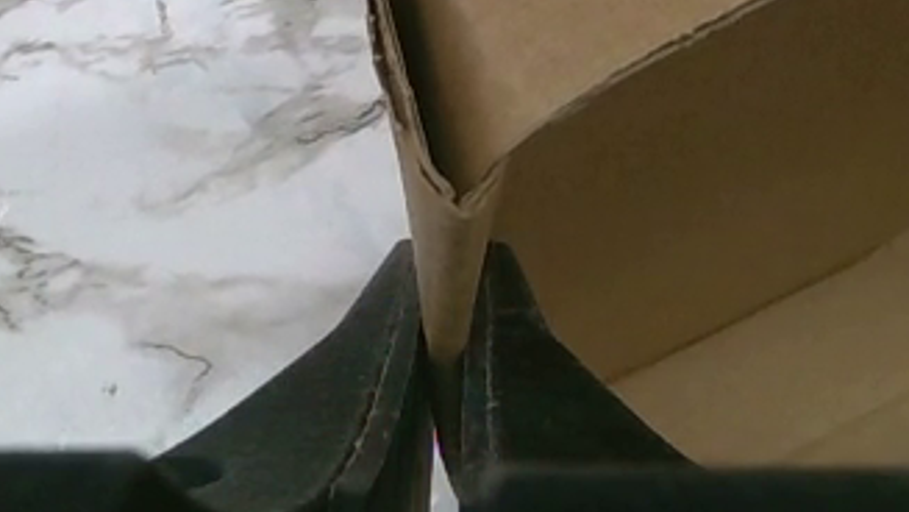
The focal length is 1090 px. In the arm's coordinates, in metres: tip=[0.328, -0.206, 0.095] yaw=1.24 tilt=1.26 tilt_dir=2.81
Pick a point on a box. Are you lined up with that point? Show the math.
Box: at (904, 84)
Going straight down, the gripper lands at: (468, 371)
Offset right in the image ≈ 0.076 m
Offset up in the image ≈ 0.039 m
Image right, in the arm's axes = (cos(yaw), sin(yaw)) = (cos(1.24), sin(1.24)) = (0.325, 0.946)
Image up, in the arm's axes = (-sin(yaw), cos(yaw)) = (-0.946, 0.325)
Move = offset right × image right + offset up × image up = 0.076 × (0.325, 0.946) + 0.039 × (-0.946, 0.325) = (-0.012, 0.085) m
Target = tip + move = (0.328, -0.206) + (-0.012, 0.085) = (0.316, -0.121) m
Distance to move = √((-0.012)² + 0.085²) = 0.086 m
Lined up (within 0.02 m)? 0.086 ≥ 0.02, so no
